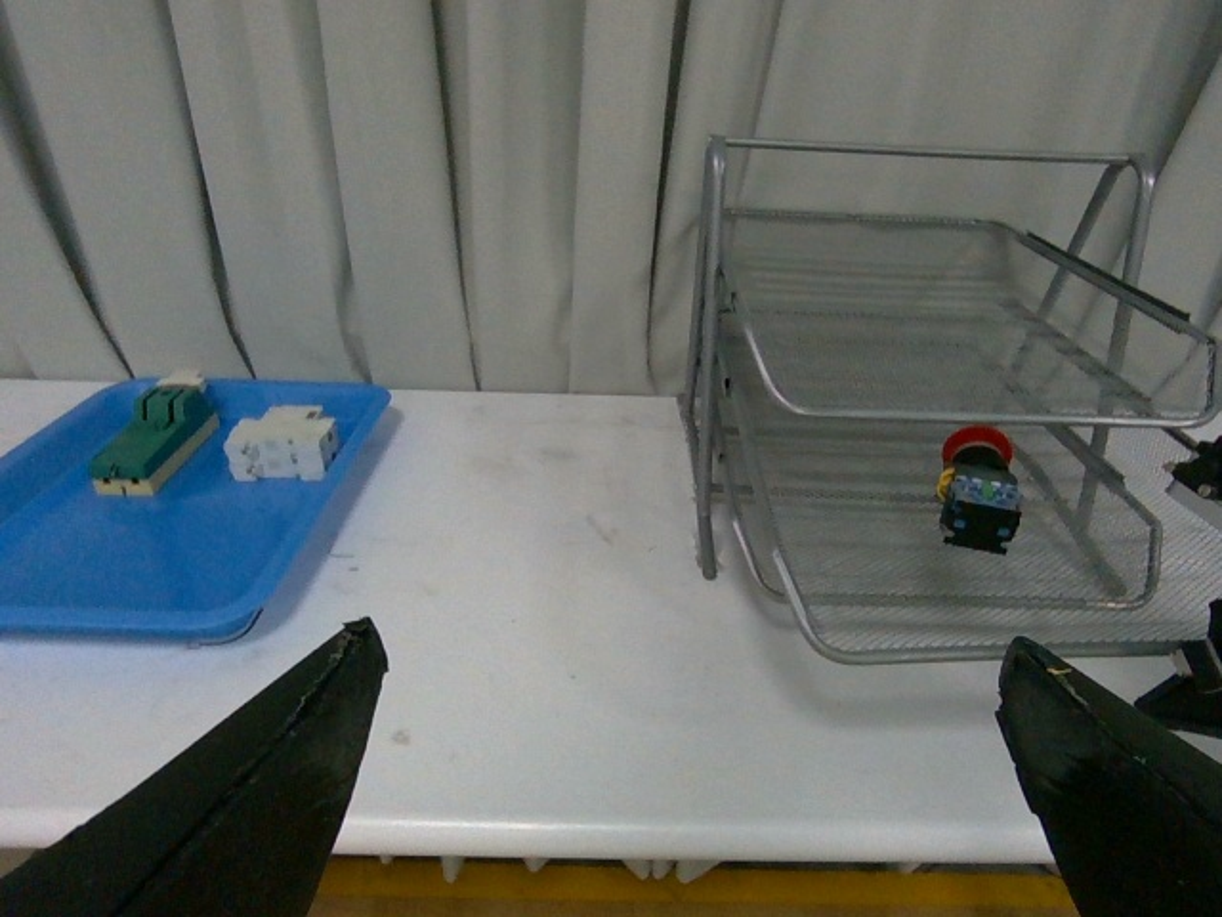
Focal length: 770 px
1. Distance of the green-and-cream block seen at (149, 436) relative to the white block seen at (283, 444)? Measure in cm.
approximately 12.1 cm
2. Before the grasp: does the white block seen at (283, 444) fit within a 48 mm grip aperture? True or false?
false
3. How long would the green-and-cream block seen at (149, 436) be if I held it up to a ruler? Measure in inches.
approximately 4.9 in
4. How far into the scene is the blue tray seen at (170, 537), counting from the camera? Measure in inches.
approximately 21.3 in
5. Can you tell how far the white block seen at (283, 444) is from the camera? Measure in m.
approximately 0.583 m
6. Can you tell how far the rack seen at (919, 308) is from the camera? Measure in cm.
approximately 68.0 cm
